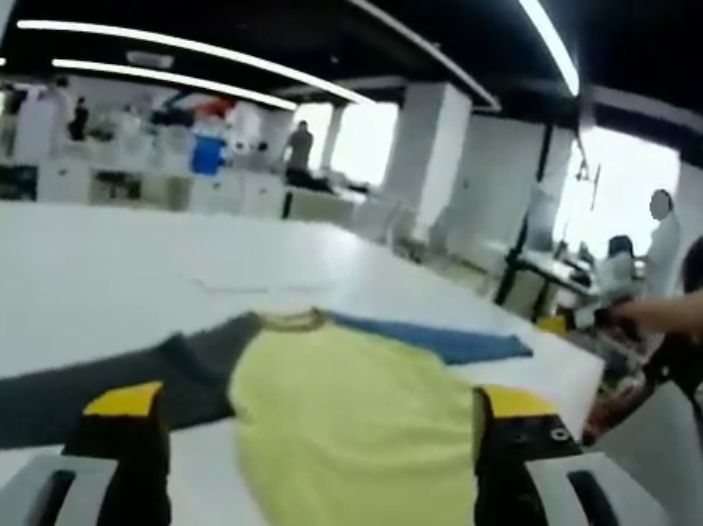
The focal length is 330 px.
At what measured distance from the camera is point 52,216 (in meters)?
0.64

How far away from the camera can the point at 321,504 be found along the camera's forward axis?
0.733ft

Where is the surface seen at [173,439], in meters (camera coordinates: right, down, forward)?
(-0.158, 0.164, 0.241)

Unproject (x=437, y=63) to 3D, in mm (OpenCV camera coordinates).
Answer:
(1220, -2642, 3791)

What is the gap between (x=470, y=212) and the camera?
192.40 inches

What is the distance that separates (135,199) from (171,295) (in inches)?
178.72

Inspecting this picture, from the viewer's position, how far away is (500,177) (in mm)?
4593

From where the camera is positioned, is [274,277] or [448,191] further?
[448,191]

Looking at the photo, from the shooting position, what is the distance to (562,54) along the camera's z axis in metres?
2.08

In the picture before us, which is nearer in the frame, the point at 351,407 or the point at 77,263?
the point at 351,407

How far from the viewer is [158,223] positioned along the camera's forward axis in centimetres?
85.3

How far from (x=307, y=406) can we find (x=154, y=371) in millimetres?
179

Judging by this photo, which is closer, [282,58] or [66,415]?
[66,415]

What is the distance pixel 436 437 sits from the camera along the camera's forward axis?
0.34 meters

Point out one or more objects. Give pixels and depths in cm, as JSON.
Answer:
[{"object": "grey sleeve", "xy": [71, 390], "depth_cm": 22.9}]

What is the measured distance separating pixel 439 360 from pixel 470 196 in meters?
4.86

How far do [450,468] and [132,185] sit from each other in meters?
5.06

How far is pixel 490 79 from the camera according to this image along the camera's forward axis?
147.07 inches
